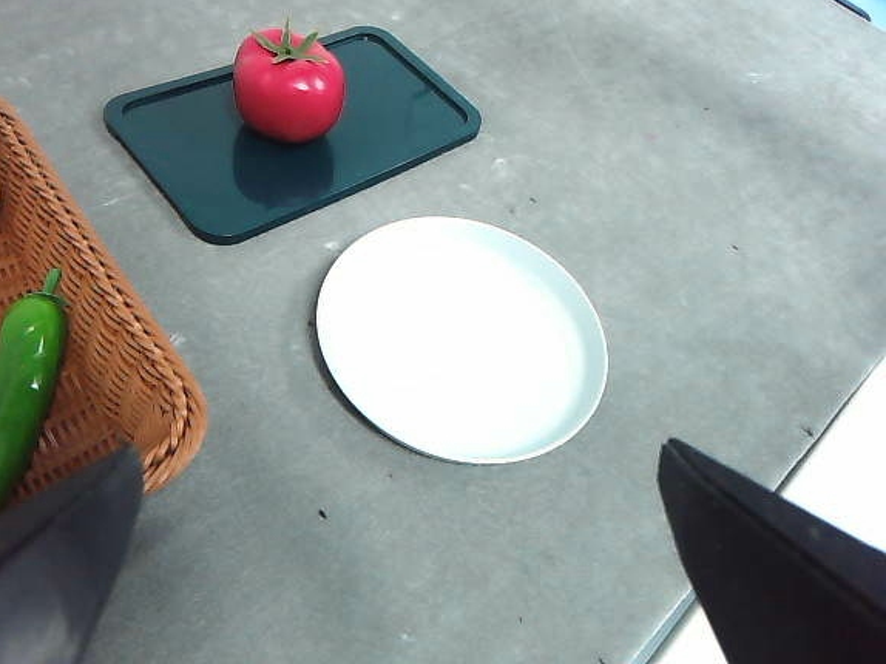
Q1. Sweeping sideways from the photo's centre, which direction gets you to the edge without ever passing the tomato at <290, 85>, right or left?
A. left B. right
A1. B.

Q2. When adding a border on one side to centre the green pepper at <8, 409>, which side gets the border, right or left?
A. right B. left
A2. B.

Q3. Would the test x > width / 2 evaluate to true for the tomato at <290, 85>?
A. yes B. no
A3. B.

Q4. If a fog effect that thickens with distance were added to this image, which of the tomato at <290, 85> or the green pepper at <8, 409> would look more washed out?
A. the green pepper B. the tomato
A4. B.

